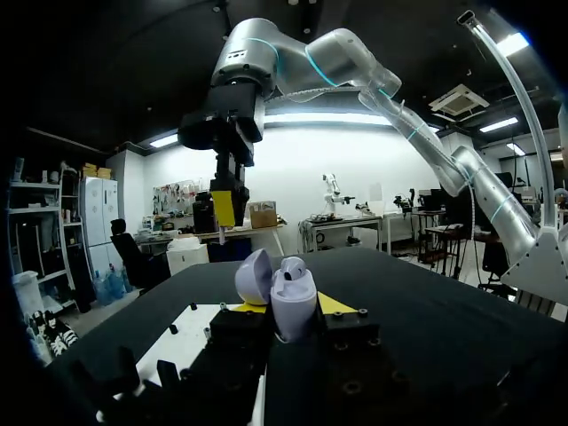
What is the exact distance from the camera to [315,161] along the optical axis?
3086 mm

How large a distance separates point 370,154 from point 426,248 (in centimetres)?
193.8

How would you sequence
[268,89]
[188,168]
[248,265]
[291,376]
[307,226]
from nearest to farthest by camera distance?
[248,265]
[291,376]
[268,89]
[307,226]
[188,168]

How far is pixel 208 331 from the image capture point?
19.9cm

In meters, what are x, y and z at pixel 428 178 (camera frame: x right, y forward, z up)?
(2.789, 3.198, 0.953)

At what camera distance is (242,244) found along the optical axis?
8.973ft

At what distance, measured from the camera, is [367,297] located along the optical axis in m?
0.295

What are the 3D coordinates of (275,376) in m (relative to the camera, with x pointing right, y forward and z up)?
(-0.022, 0.142, -0.155)

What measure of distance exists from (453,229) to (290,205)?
2.514m

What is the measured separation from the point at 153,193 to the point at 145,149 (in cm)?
105.8

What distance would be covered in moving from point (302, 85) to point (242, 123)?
14.5cm

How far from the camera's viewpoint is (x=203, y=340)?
0.617 feet

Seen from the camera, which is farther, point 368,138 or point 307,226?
point 368,138

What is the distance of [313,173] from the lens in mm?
3080

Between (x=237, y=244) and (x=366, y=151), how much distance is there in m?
2.780

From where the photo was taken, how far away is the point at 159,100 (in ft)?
6.640

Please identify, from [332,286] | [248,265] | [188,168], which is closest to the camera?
[248,265]

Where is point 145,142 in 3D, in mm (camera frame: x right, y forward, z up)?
(-2979, 2529, 1601)

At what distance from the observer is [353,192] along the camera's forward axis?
3108 mm

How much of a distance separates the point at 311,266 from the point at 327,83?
1.465 ft

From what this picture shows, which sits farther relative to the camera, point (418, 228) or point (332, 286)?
point (418, 228)

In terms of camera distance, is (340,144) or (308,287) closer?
(308,287)

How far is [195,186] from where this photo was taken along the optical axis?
2930mm
